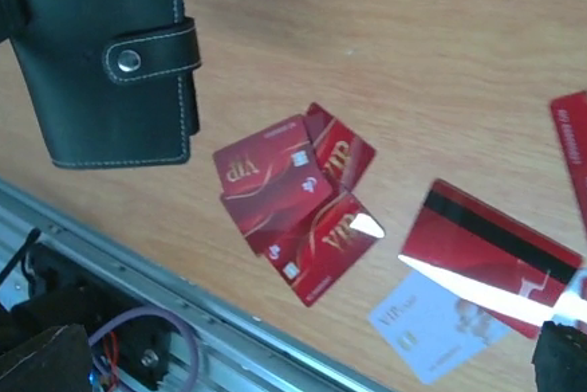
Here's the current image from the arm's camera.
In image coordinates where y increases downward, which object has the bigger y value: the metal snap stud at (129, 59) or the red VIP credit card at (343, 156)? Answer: the red VIP credit card
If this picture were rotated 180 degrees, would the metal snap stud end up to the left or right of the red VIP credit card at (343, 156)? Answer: right
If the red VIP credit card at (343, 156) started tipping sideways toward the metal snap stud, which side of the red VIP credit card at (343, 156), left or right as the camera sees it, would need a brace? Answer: left
